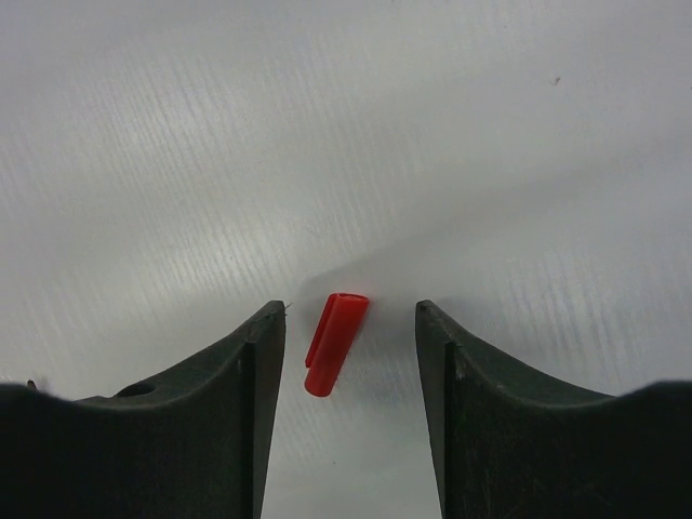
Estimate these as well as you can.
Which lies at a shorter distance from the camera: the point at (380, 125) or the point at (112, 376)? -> The closer one is the point at (380, 125).
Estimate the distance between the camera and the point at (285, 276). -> It's 0.161 meters away.
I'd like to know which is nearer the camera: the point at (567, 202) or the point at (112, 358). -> Looks like the point at (567, 202).
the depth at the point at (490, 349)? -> Maybe 0.098 meters.
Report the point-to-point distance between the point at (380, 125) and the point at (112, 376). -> Roughly 0.150 meters.
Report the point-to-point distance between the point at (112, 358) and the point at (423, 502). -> 0.142 meters
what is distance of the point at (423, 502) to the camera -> Around 0.170 meters.
